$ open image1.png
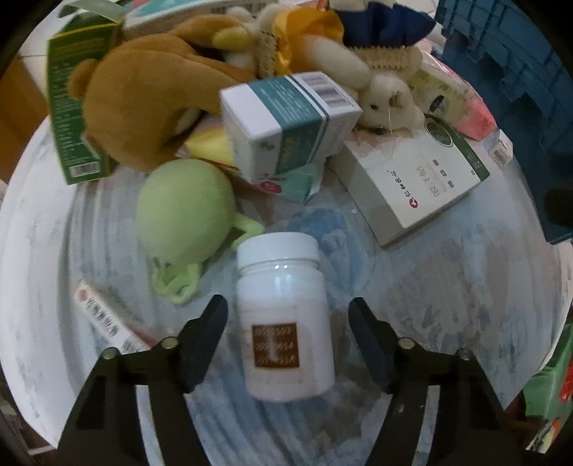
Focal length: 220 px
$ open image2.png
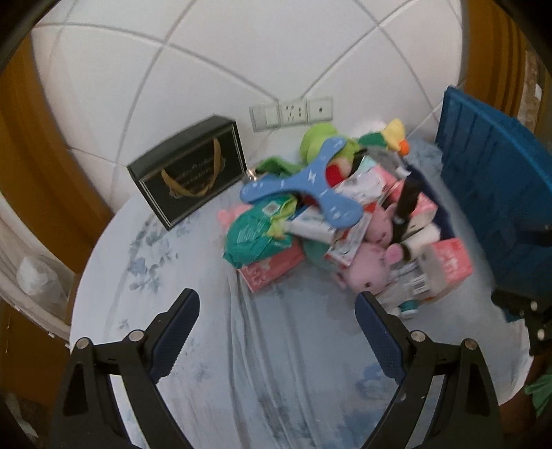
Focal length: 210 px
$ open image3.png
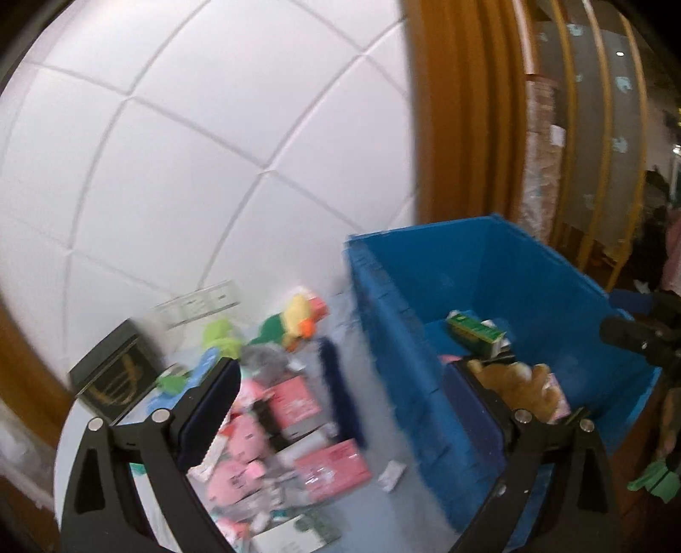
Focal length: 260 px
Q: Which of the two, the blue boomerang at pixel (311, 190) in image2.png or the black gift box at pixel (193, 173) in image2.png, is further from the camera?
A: the black gift box
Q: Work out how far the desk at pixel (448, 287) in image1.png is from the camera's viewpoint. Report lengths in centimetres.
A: approximately 13.5 cm
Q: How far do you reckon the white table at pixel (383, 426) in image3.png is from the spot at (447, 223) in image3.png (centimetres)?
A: approximately 48.2 cm
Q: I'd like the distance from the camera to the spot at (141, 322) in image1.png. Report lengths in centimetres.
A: approximately 12.2 cm
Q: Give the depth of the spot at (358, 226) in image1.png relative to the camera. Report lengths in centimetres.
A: approximately 14.7 cm
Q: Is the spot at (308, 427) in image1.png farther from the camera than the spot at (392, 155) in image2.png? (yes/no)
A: no
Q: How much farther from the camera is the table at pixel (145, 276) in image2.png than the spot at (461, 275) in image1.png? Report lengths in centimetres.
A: 28.9 cm
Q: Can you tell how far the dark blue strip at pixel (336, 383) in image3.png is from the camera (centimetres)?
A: approximately 57.2 cm
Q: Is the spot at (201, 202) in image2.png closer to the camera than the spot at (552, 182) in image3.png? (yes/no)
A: yes
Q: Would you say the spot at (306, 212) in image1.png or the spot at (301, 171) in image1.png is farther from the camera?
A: the spot at (306, 212) in image1.png
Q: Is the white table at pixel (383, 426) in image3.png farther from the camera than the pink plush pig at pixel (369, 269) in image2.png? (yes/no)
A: yes
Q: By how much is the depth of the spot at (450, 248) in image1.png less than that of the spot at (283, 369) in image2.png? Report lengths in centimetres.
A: 14.7 cm
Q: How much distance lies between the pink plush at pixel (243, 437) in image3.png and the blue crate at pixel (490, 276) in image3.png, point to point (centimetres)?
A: approximately 70.7 cm
